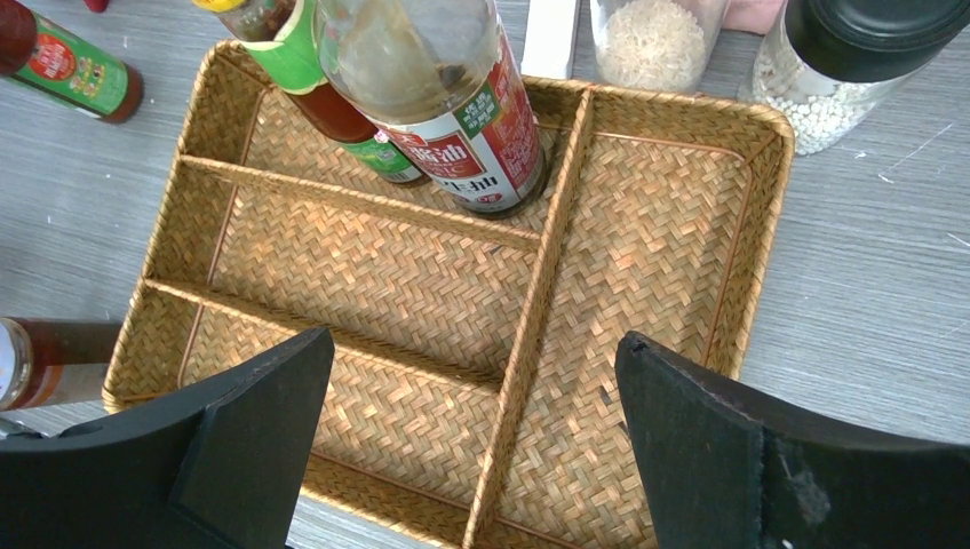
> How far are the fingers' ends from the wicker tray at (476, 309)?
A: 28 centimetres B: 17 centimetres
B
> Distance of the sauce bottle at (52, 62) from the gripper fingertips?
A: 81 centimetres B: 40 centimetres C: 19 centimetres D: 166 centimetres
B
